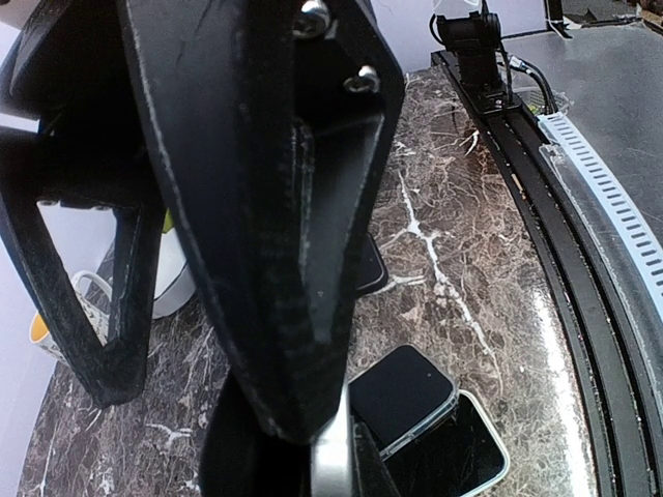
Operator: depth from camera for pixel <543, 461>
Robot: Approx. 17.9 centimeters
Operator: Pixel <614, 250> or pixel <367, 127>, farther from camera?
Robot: Pixel <614, 250>
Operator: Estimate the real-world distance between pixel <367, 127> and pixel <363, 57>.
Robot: Approx. 1.6 centimeters
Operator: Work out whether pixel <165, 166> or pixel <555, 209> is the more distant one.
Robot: Pixel <555, 209>
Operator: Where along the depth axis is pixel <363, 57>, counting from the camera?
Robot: Approx. 6.1 centimeters
